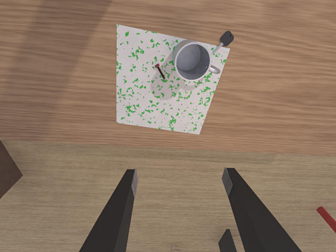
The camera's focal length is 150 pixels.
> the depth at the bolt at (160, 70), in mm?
372 mm.
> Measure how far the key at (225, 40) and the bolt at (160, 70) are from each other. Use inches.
6.5 in.
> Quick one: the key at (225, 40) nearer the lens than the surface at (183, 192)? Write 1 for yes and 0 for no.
1
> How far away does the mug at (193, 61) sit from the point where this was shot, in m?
0.365 m.
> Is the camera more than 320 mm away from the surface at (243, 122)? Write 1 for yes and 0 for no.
1
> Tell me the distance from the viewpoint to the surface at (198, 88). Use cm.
40.6 cm.
